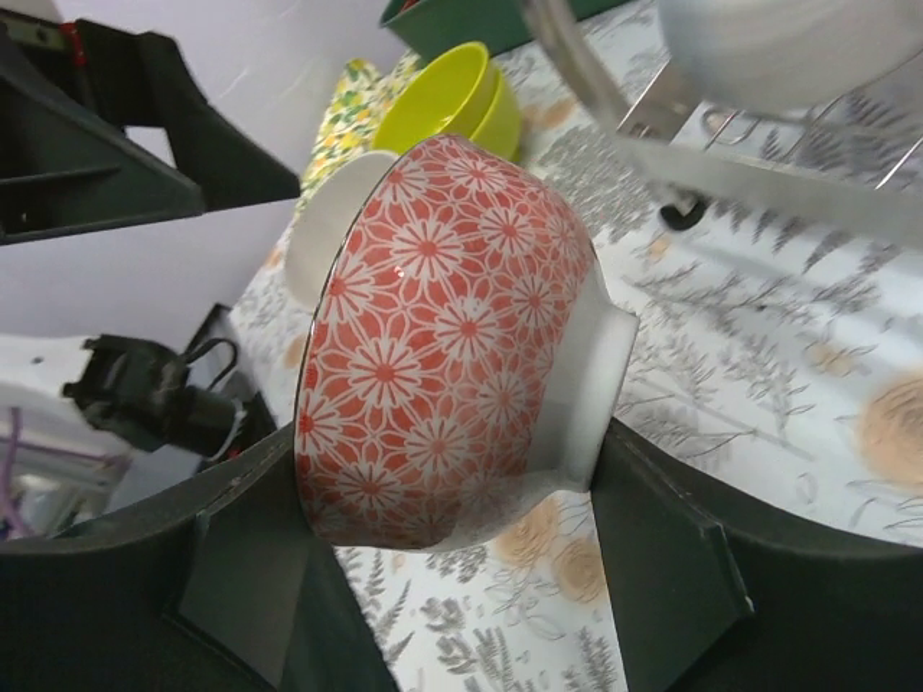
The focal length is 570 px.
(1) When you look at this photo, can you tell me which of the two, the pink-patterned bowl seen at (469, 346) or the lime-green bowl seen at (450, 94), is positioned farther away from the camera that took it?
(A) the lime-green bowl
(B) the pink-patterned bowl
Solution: A
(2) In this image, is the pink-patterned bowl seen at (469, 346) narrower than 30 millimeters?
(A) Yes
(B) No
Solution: B
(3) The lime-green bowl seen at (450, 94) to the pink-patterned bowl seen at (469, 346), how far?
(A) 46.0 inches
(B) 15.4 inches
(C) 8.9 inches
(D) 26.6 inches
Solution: B
